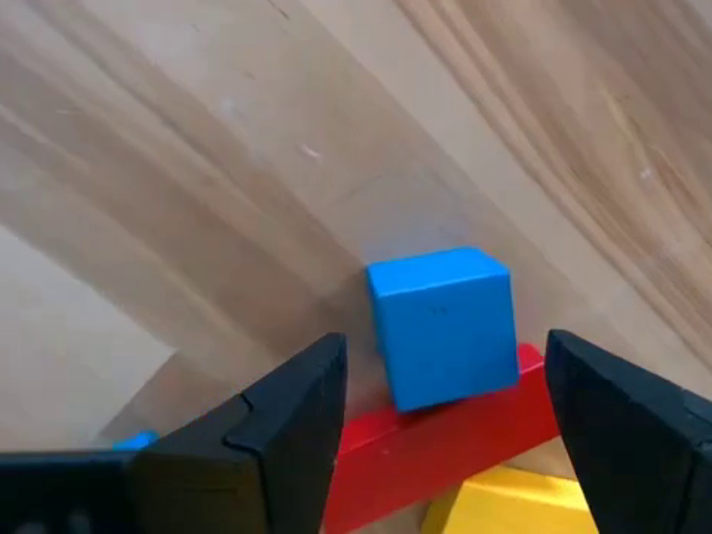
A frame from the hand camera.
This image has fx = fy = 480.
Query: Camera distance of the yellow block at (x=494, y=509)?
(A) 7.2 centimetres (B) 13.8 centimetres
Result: B
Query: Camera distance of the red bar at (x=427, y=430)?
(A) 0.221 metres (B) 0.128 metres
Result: B
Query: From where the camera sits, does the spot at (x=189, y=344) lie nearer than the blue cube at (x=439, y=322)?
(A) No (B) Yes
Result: A
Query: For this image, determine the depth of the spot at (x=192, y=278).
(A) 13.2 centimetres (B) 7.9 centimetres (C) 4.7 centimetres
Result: A
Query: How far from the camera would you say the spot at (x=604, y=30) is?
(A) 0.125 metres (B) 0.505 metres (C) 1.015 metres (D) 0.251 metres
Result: A
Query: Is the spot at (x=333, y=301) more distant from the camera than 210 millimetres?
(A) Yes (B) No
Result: B
